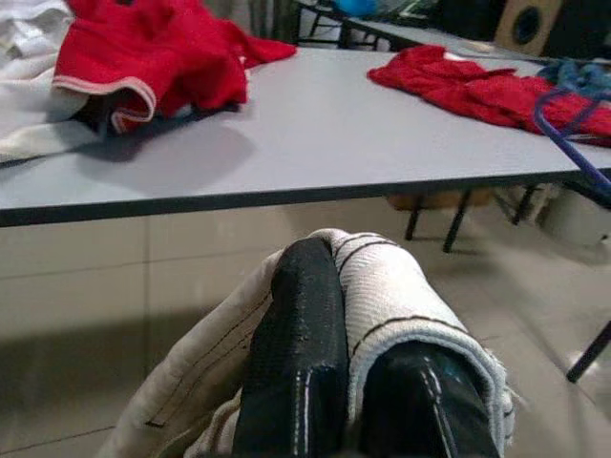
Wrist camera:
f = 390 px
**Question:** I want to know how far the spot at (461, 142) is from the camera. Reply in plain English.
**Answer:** The camera is separated from the spot at (461, 142) by 476 mm.

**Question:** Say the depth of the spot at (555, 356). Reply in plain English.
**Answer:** The spot at (555, 356) has a depth from the camera of 1081 mm.

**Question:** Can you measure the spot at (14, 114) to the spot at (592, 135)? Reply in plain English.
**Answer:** Between the spot at (14, 114) and the spot at (592, 135), the distance is 658 mm.

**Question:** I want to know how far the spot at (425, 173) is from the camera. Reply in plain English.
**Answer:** The distance between the camera and the spot at (425, 173) comes out to 388 mm.

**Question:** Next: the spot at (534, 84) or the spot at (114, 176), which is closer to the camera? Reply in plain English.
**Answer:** Between the spot at (534, 84) and the spot at (114, 176), the one that comes first in depth is the spot at (114, 176).

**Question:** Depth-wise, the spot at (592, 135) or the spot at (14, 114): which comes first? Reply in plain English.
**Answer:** Between the spot at (592, 135) and the spot at (14, 114), the lens is nearest to the spot at (14, 114).

